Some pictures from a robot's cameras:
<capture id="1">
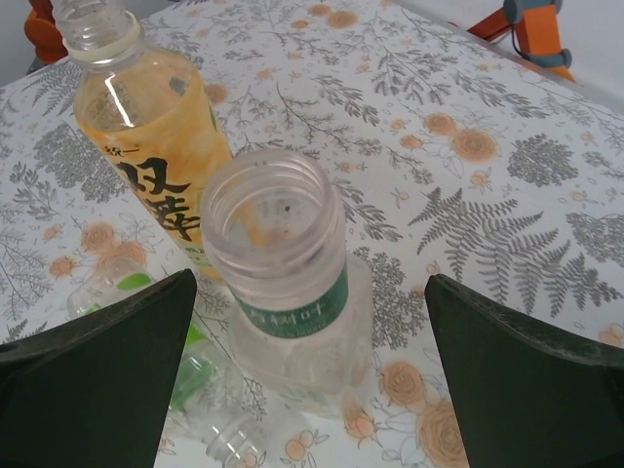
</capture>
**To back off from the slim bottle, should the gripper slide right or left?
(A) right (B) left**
A

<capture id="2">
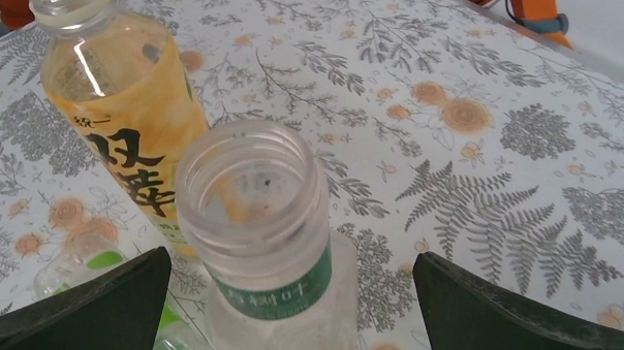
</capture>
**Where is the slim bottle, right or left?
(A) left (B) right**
A

